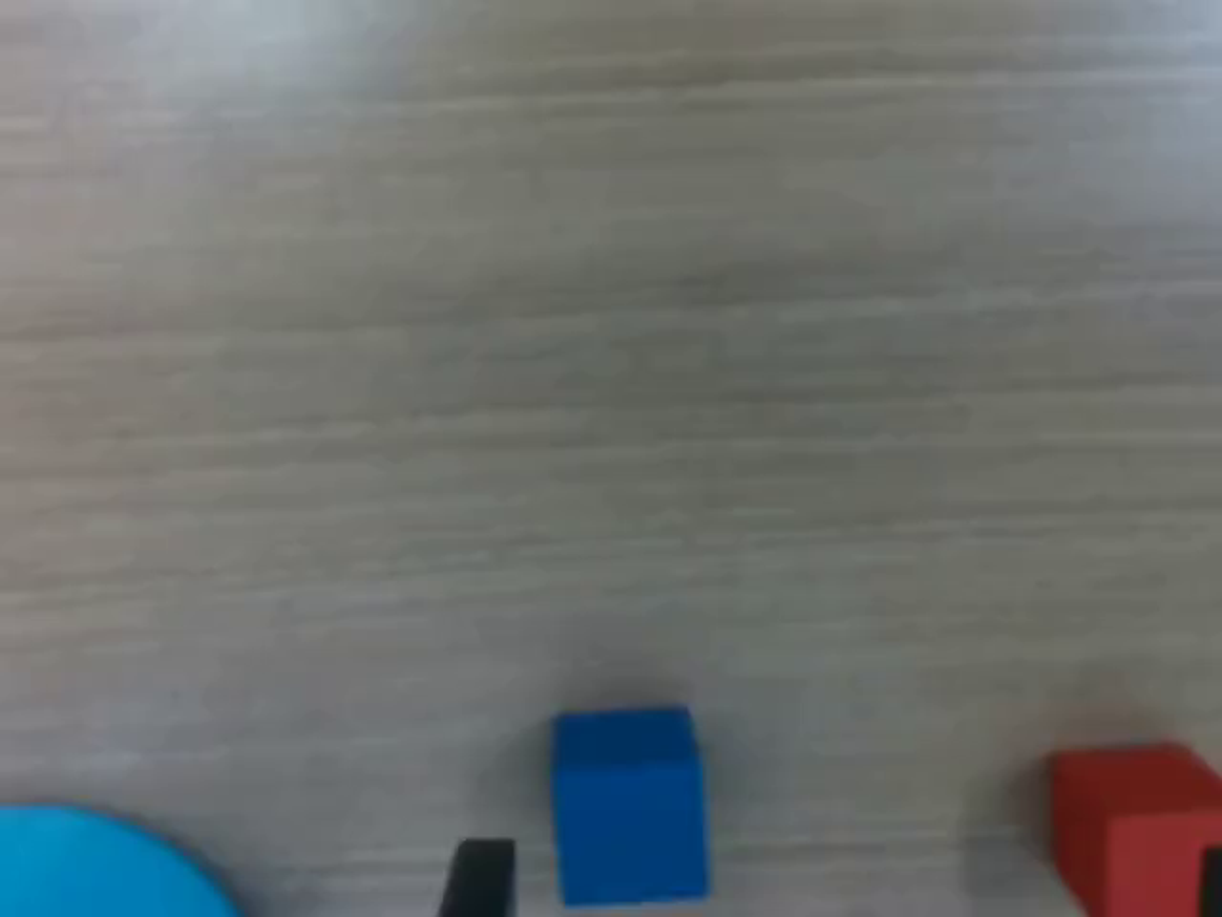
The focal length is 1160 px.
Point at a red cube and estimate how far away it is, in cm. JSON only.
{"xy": [1131, 828], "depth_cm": 19.8}
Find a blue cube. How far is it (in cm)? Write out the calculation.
Position in the image: (629, 805)
Endpoints: (551, 811), (706, 802)
Size in the image = √((706 − 551)² + (811 − 802)²) = 155 px
Actual size ≈ 2.6 cm
Distance from the camera = focal length × actual size ÷ size in the image = 1160 × 2.6 ÷ 155 = 19.5 cm
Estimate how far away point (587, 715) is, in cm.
21.9
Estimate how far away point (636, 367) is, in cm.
20.6
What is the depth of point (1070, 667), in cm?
21.9
